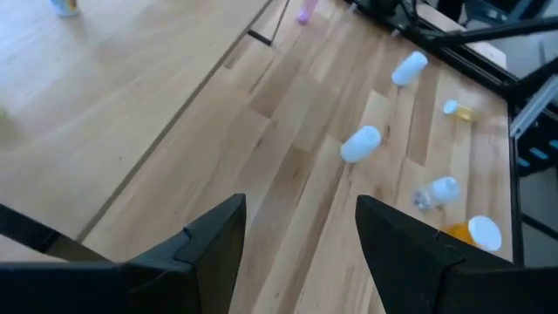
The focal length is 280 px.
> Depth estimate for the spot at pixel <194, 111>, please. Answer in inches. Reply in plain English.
The spot at pixel <194, 111> lies at roughly 15in from the camera.
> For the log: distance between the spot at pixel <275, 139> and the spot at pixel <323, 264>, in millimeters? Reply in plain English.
In the real scene, the spot at pixel <275, 139> and the spot at pixel <323, 264> are separated by 182mm, point to point.
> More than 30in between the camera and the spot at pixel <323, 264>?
no
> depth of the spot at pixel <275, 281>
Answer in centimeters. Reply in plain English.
From the viewpoint of this photo, the spot at pixel <275, 281> is 33cm away.
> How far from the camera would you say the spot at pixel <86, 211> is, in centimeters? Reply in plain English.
The spot at pixel <86, 211> appears at a camera distance of 17cm.
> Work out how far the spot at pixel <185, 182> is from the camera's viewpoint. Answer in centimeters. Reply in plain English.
The spot at pixel <185, 182> sits 34cm from the camera.
